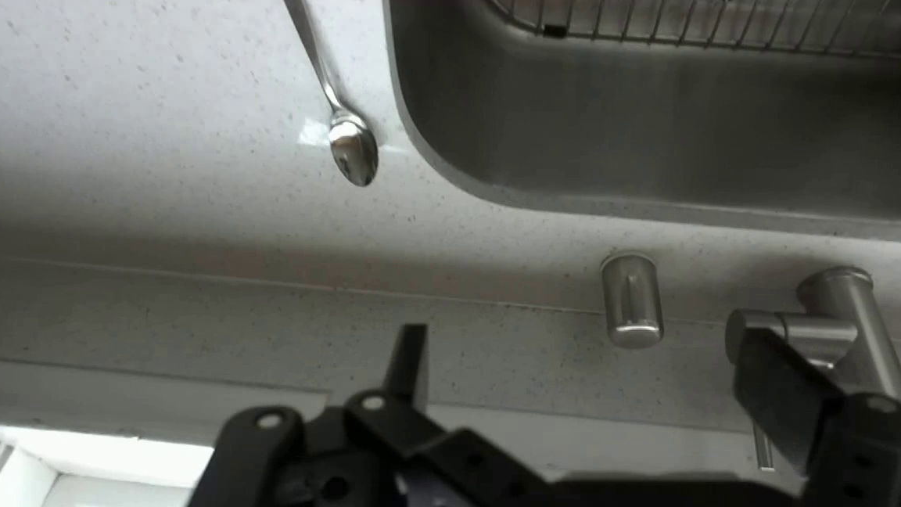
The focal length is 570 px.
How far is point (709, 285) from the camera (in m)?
0.487
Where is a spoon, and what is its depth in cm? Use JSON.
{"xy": [351, 137], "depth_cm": 37.4}
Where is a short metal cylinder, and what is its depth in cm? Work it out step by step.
Pixel: (633, 303)
Endpoints: (627, 252), (637, 348)
Apparent size = √((637 - 627)² + (348 - 252)²) = 97 px
Physical size ≈ 7.7 cm
Distance = focal length × physical size / apparent size = 570 × 7.7 / 97 = 45.2 cm
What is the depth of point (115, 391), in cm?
48.0
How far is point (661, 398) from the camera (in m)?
0.483
